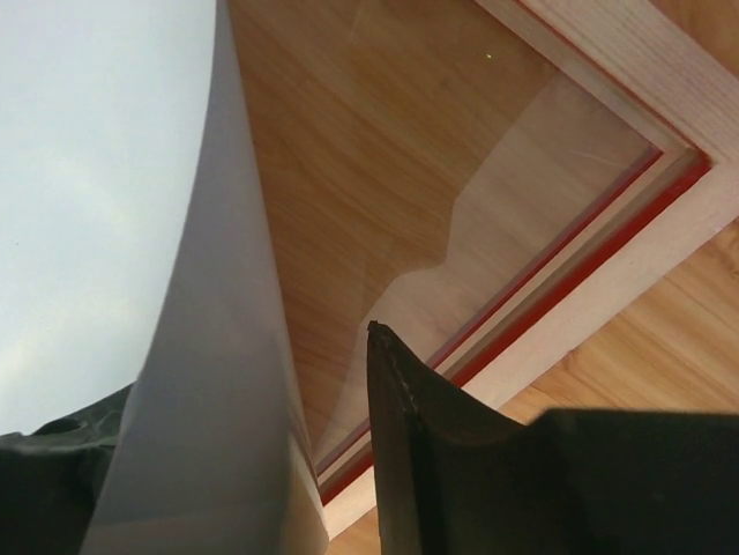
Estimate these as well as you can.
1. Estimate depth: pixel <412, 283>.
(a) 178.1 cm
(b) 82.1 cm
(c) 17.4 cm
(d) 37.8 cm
c
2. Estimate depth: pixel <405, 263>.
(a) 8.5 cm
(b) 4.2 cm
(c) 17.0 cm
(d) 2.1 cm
c
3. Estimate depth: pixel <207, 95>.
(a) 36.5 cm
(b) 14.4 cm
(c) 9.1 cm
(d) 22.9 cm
b
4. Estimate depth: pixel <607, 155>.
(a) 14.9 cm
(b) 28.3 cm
a
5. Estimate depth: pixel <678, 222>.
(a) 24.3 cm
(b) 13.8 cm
b
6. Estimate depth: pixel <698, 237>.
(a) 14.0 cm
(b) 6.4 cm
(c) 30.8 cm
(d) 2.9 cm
a
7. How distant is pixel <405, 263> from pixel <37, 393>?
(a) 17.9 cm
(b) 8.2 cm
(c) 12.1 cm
a
